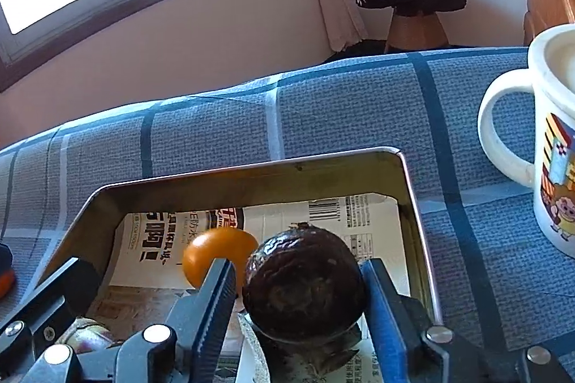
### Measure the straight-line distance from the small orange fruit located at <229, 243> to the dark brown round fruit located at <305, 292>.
Approximately 82 millimeters.

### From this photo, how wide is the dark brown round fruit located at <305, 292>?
Approximately 37 millimeters.

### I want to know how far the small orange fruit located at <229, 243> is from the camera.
Approximately 174 millimeters.

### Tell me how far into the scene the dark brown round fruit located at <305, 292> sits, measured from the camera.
Approximately 100 millimeters.

